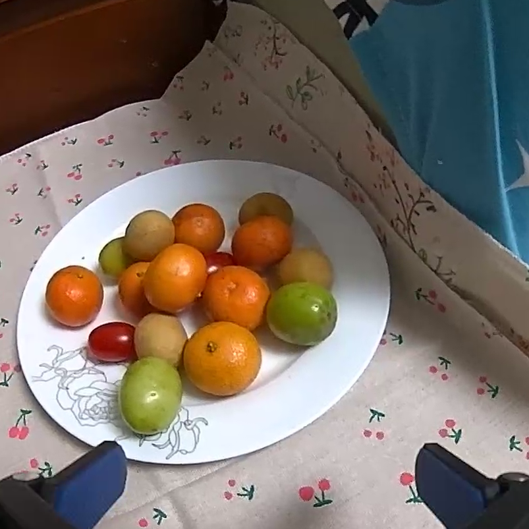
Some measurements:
For an arm entering from the left edge of the camera's view, which of the red cherry tomato at 110,343 or the orange at 223,355 is first in line? The red cherry tomato
If the camera swivels sideways, in which direction, right or left, is the red cherry tomato at 110,343 lost before it is ever centred? Right
